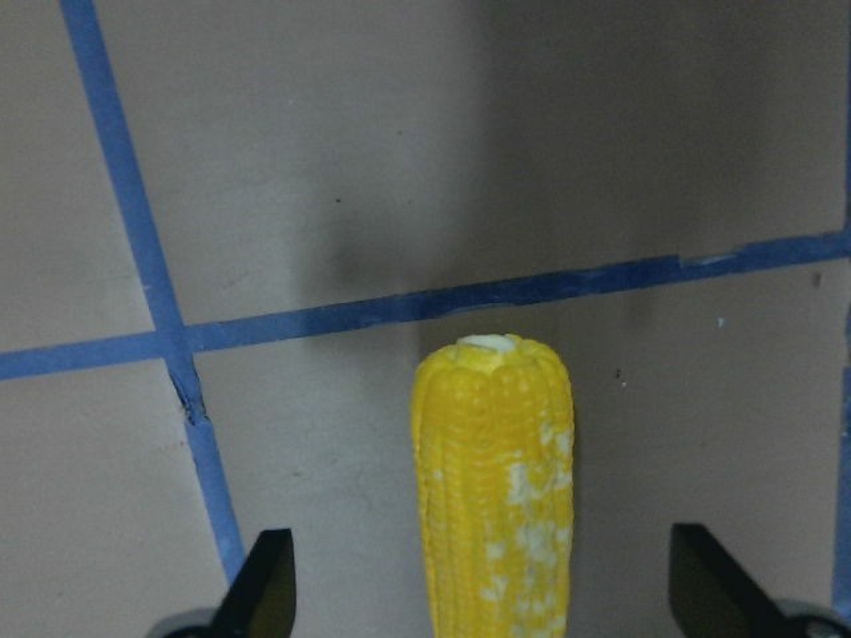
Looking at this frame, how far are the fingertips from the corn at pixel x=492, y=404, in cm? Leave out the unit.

3.7

